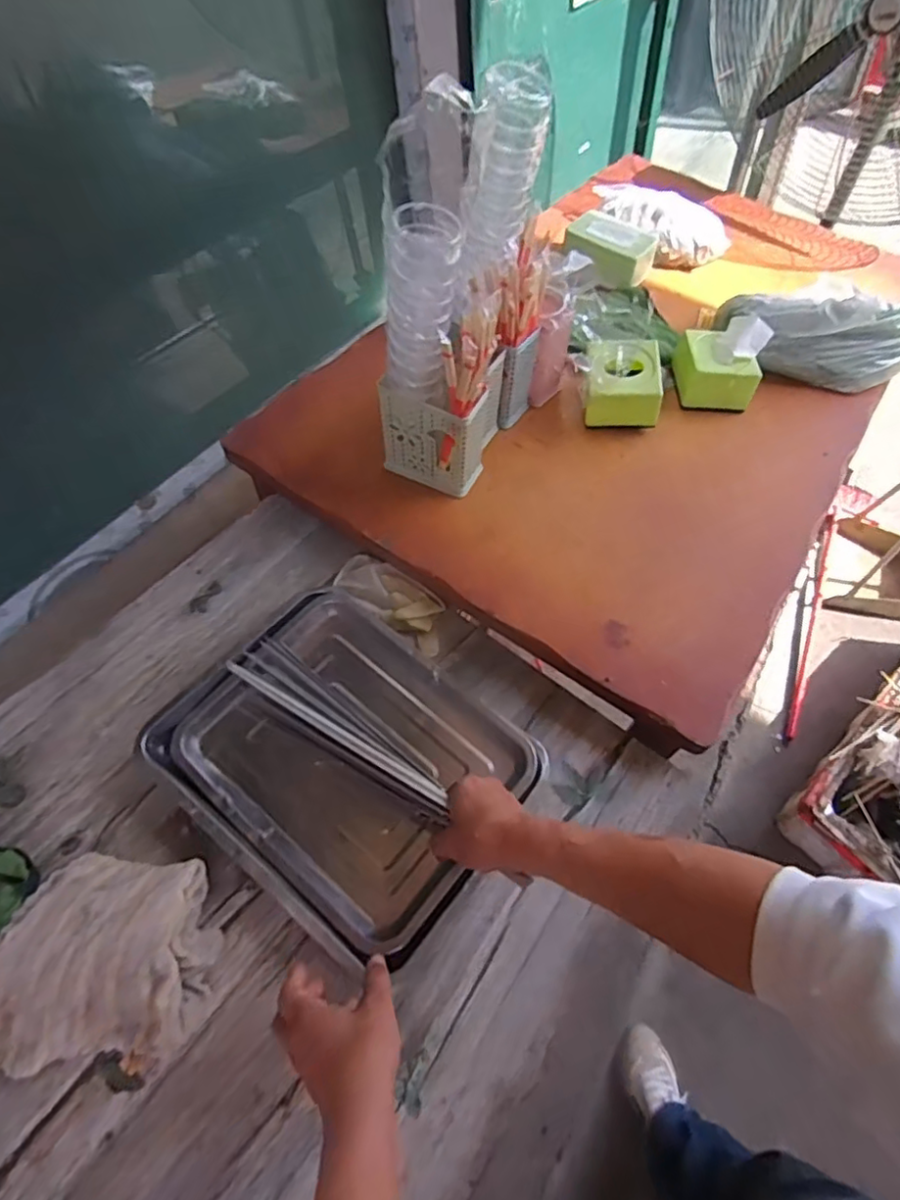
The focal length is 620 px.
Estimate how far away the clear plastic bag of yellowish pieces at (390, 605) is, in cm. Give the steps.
Edges: (339, 571), (439, 649)
True span ~ 16.4 cm
Span in the image = sqrt((439 - 339)**2 + (649 - 571)**2) = 127 px
Distance = focal length * true span / span in the image = 620 * 16.4 / 127 = 80.1 cm
